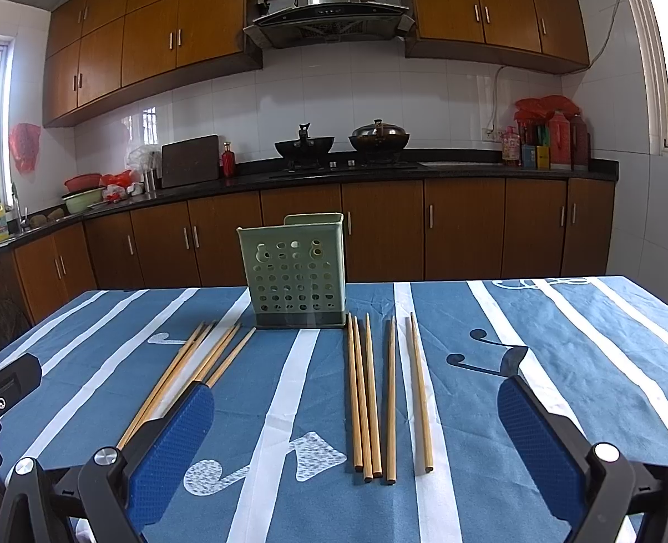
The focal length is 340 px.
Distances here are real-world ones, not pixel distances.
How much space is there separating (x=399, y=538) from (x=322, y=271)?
312 millimetres

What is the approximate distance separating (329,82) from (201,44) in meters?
0.791

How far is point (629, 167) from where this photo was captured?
4.029ft

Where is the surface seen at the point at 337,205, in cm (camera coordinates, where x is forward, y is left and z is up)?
(151.5, -1.4, 29.3)

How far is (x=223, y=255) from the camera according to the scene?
1613 millimetres

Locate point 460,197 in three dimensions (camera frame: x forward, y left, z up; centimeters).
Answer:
(147.3, -57.3, 34.1)

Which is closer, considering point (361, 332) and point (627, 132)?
point (361, 332)

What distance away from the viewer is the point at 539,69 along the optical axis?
1.627 meters

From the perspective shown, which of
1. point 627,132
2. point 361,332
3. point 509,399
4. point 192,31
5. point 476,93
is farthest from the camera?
point 476,93

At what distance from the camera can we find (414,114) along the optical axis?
1864 millimetres

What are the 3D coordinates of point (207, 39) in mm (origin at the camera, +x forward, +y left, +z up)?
(1437, 697, 1236)

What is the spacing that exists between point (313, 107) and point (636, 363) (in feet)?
6.558

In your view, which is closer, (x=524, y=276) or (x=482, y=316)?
(x=482, y=316)

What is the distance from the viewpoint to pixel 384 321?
1.485ft

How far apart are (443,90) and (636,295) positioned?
1781 millimetres

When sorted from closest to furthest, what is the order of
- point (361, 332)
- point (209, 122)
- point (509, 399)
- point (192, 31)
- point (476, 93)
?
point (509, 399), point (361, 332), point (192, 31), point (476, 93), point (209, 122)

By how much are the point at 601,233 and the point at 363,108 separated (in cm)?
155.4

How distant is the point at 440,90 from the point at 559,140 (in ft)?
2.505

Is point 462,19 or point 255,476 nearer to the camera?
point 255,476

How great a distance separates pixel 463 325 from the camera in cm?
42.6

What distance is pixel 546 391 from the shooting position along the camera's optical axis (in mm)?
277

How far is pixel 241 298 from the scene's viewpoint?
1.854ft

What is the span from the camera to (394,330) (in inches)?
16.61
